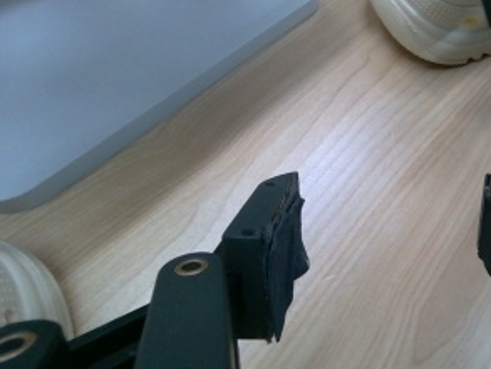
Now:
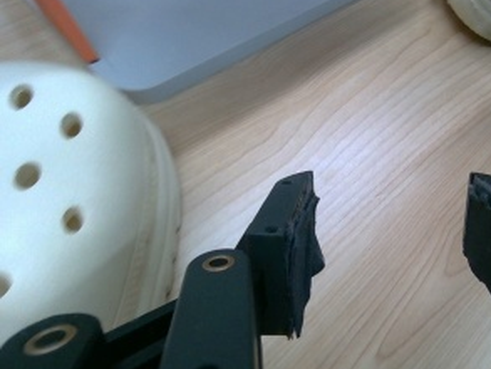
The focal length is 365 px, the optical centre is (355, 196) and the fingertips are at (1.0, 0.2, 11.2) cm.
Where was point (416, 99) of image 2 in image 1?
[363, 144]
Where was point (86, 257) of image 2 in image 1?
out of view
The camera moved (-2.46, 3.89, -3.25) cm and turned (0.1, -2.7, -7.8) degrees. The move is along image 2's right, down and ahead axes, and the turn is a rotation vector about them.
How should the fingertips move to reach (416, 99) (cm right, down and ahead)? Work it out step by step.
Match in image 1: (363, 144)
Lens distortion: small
Without the rotation = (363, 144) rotated by (-0.1, 2.7, 7.8) degrees = (387, 147)
Parallax in y = 147 - 99 = 48 px
Pixels from centre = 147 - 196 = -49 px
Depth = (focal length * move down - pixels from centre * move ahead) / parallax = (365 * 3.89 - (-49) * (-3.25)) / 48 = (1419.85 - 159.25) / 48 = 1260.6 / 48 = 26.3 cm
Right of the camera = (x - centre x) * depth / focal length = (416 - 355) * 26.3 / 365 = 4.4 cm
Down from the camera = (y - centre y) * depth / focal length = (99 - 196) * 26.3 / 365 = -7.0 cm
Offset = (right, down, depth) - fingertips = (4.4, -7.0, 26.3) - (1.0, 0.2, 11.2) = (3.4, -7.2, 15.1) cm
If I closed now, would that point be between the fingertips? no
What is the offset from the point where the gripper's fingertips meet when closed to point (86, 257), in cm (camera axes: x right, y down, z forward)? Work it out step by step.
Match in image 1: out of view, so can't triangulate
Depth by eye ≈ 11.3 cm
Right of the camera = (x - centre x) * depth / focal length = (86 - 355) * 11.3 / 365 = -8.3 cm
Down from the camera = (y - centre y) * depth / focal length = (257 - 196) * 11.3 / 365 = 1.9 cm
Offset = (right, down, depth) - fingertips = (-8.3, 1.9, 11.3) - (1.0, 0.2, 11.2) = (-9.3, 1.7, 0.1) cm
If I closed now, would that point be between the fingertips? no
